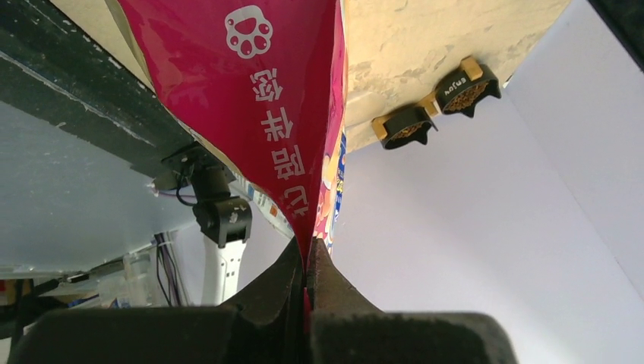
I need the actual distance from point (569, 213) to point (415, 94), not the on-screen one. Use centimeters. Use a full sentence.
Point (569, 213) and point (415, 94) sit about 52.6 centimeters from each other.
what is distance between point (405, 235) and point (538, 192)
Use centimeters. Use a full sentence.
The Euclidean distance from point (405, 235) to point (538, 192) measures 36.9 centimeters.
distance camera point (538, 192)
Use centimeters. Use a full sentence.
The distance between the camera and point (538, 192) comes out to 85.0 centimeters.
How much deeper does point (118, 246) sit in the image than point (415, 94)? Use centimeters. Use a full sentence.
Depth-wise, point (118, 246) exceeds point (415, 94) by 13.3 centimeters.
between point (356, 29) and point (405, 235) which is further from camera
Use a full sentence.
Of point (356, 29) and point (405, 235), the more remote from the camera is point (405, 235).
